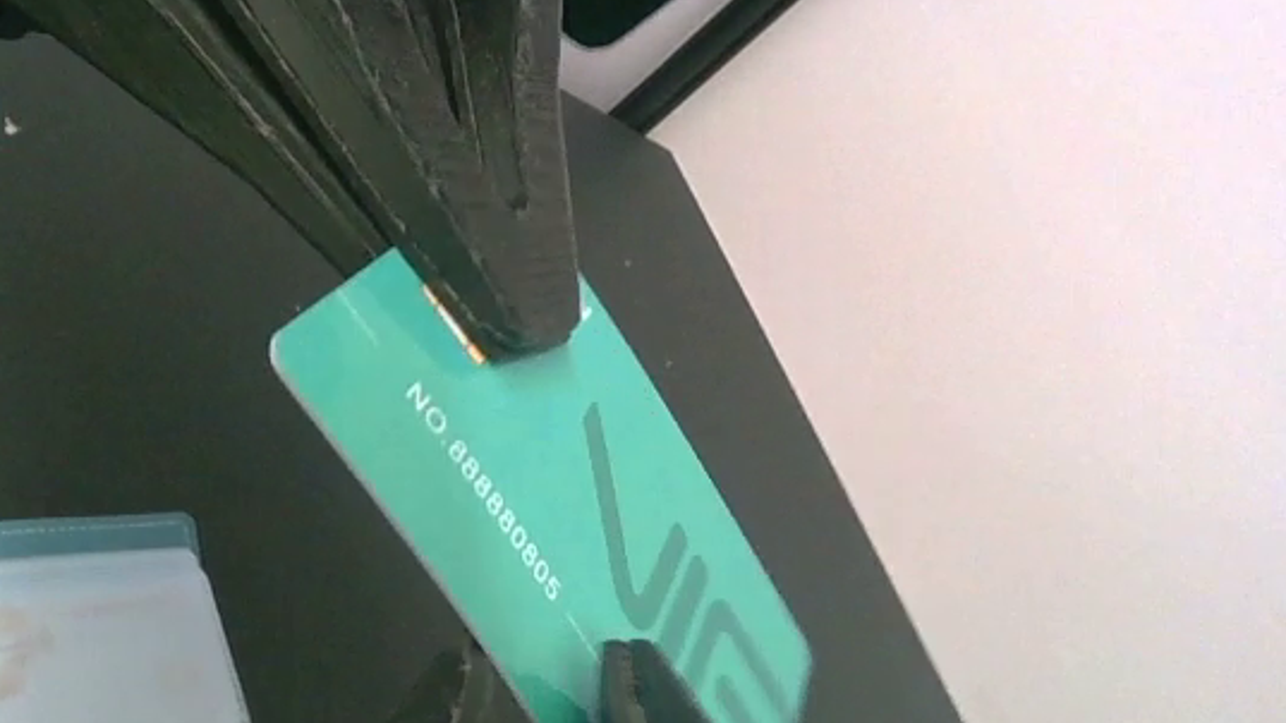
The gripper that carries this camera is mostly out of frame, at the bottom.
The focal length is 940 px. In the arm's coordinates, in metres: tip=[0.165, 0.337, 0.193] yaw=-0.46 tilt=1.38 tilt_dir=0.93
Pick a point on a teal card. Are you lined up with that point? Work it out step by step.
Teal card: at (542, 482)
Where the gripper would land, going straight down: (546, 693)
Error right in the picture: about -0.007 m
Error up in the picture: about 0.020 m
Picture right, in the arm's axes = (cos(yaw), sin(yaw)) = (cos(-0.46), sin(-0.46)) = (0.896, -0.444)
Picture up, in the arm's axes = (-sin(yaw), cos(yaw)) = (0.444, 0.896)
Move = error right * picture right + error up * picture up = -0.007 * (0.896, -0.444) + 0.020 * (0.444, 0.896) = (0.003, 0.021) m
Target = tip + move = (0.165, 0.337) + (0.003, 0.021) = (0.168, 0.358) m
Distance to move = sqrt(0.003^2 + 0.021^2) = 0.021 m
Lined up (within 0.02 m)? 0.021 >= 0.02, so no
